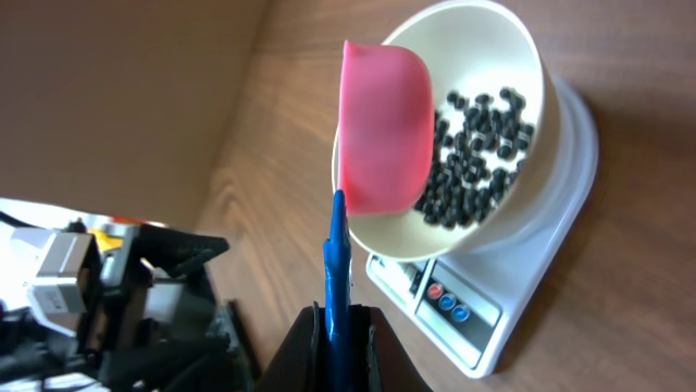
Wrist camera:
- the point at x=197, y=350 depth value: 25.4 cm
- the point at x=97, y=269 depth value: 26.2 cm
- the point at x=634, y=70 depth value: 22.1 cm
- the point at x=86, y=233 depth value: 24.4 cm
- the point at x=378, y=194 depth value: 13.1 cm
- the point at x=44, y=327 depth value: 26.2 cm
